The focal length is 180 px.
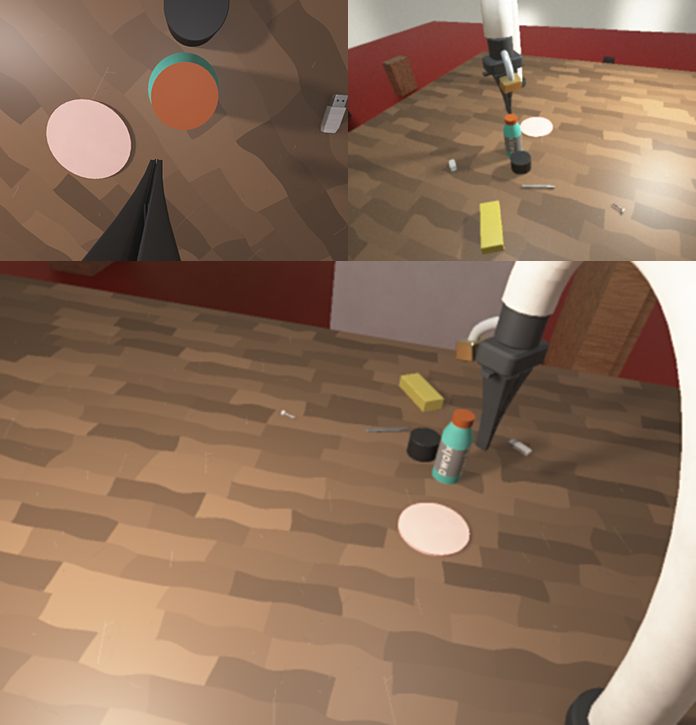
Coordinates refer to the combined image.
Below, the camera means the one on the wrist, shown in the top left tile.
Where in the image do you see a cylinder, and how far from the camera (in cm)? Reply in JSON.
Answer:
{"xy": [195, 19], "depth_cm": 13.8}

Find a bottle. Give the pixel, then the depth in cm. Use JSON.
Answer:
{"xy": [183, 91], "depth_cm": 7.9}

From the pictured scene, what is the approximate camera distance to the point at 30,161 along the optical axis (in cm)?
22.0

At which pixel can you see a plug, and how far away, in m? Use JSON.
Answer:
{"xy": [334, 113], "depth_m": 0.181}

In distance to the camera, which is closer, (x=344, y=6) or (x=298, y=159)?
(x=344, y=6)

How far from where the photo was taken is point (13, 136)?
210mm

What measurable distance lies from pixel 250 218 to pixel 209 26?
229 mm

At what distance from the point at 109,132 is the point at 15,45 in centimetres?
12.4

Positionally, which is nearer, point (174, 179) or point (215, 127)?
point (215, 127)

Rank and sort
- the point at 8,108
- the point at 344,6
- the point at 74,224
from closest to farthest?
the point at 344,6
the point at 8,108
the point at 74,224

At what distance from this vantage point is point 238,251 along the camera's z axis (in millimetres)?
252

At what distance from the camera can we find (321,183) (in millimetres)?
214

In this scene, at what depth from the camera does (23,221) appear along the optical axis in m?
0.250

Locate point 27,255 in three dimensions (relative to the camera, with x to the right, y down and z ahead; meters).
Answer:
(-0.220, 0.188, 0.270)

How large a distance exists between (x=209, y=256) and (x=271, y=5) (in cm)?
31.1

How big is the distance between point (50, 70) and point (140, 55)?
0.095 m

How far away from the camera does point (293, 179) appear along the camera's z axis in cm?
21.4

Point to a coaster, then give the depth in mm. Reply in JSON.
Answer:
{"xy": [89, 138], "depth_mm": 203}

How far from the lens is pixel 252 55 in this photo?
0.174 meters

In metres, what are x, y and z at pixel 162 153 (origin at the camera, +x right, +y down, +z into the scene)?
(-0.014, 0.027, 0.210)

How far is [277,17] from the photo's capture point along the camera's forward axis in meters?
0.164
